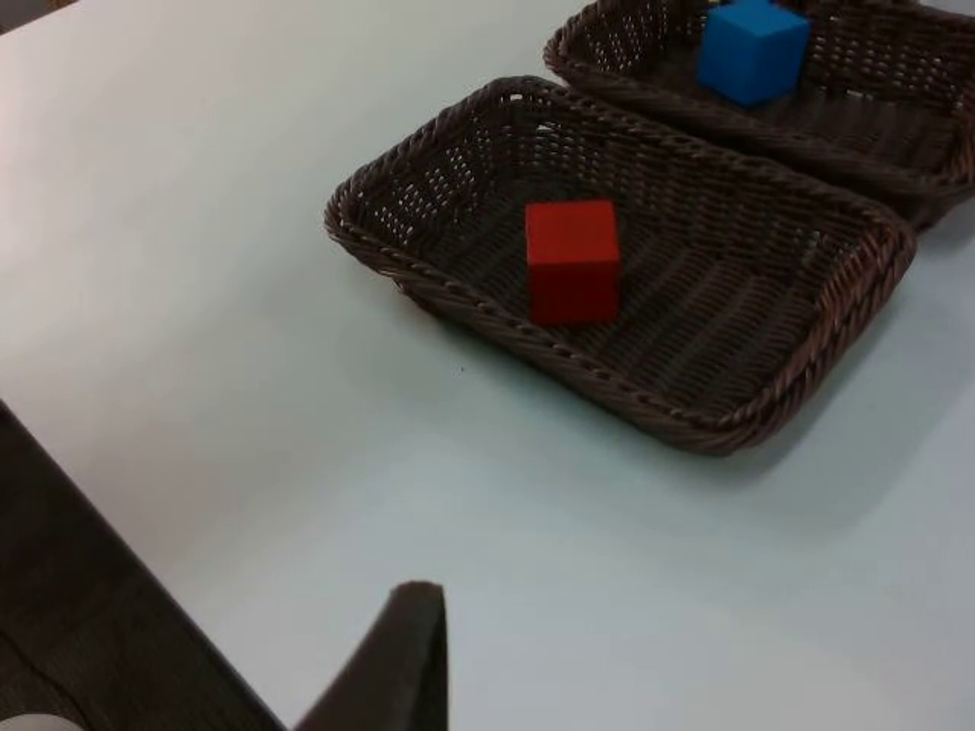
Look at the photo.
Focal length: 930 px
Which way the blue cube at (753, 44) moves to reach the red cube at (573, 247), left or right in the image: left.
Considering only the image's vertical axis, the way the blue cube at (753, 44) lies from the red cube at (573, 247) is up.
